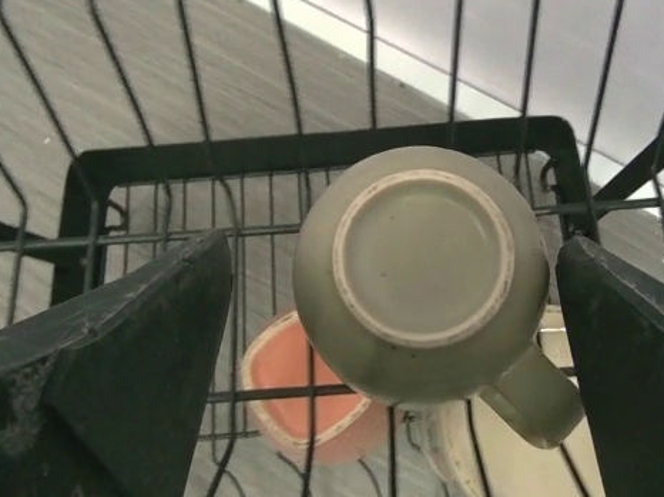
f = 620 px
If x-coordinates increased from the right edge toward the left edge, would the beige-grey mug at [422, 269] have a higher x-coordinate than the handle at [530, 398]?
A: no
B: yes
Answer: B
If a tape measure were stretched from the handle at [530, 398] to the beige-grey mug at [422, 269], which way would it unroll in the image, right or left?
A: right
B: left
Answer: B
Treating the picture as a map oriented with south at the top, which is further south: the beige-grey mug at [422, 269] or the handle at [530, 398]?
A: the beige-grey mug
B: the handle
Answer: A
